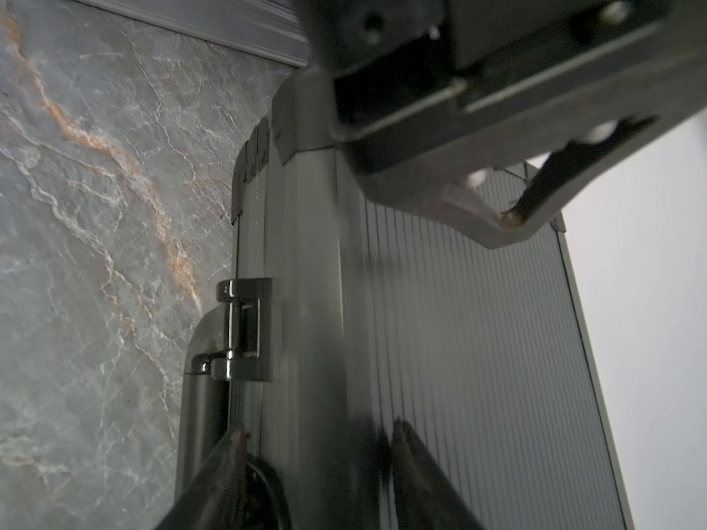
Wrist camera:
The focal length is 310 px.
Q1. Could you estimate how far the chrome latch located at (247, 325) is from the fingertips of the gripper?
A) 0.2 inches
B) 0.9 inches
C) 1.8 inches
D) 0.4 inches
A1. C

